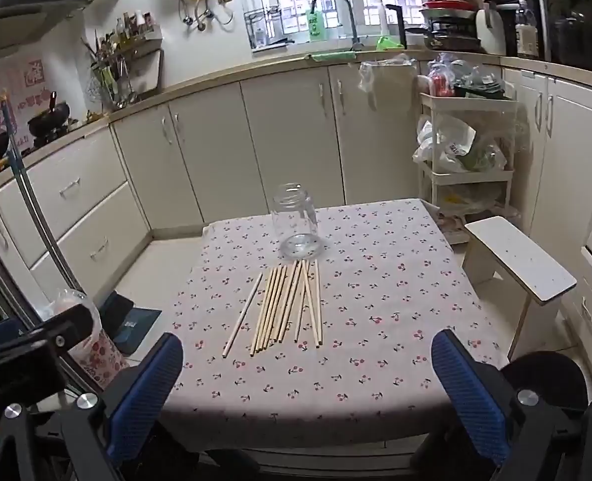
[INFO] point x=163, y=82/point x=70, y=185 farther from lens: Point x=163, y=82
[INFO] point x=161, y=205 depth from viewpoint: 158.8 cm
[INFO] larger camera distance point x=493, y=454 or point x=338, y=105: Point x=338, y=105
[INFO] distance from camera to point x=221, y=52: 155.9 cm
